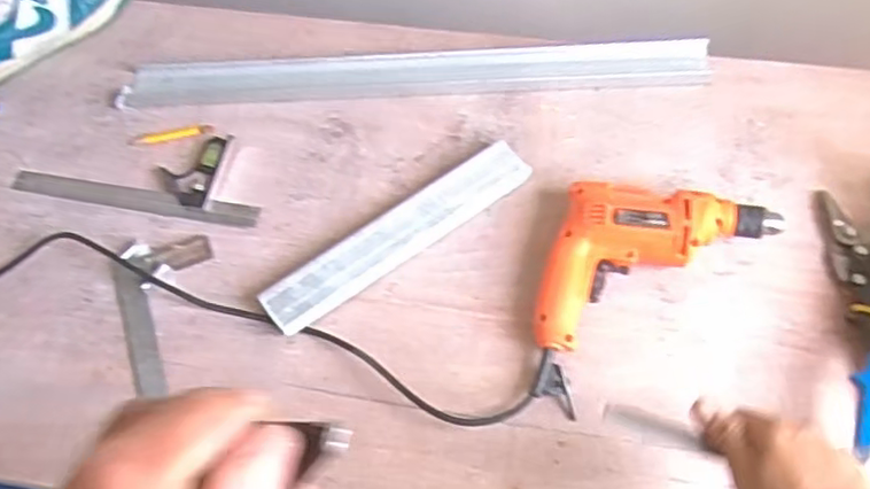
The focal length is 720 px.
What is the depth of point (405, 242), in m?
0.748
